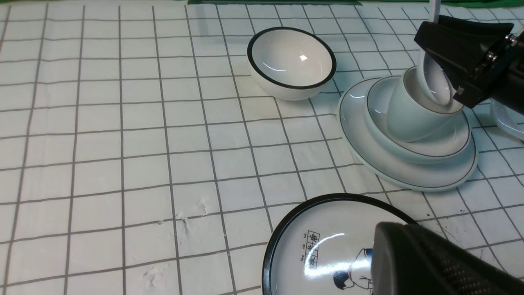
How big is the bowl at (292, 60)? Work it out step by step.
Physical span ≈ 11.1 cm
Edges: (249, 63), (336, 63)
Span in pixels = 336 − 249 = 87 px
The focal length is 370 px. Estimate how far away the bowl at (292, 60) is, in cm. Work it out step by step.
Depth = focal length × physical span / span in pixels = 370 × 11.1 / 87 = 47.2 cm
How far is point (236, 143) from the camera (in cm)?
43.7
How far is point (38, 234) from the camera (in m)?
0.342
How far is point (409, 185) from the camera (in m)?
0.416
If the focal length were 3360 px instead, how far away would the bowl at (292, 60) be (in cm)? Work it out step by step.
Depth = focal length × physical span / span in pixels = 3360 × 11.1 / 87 = 428.7 cm
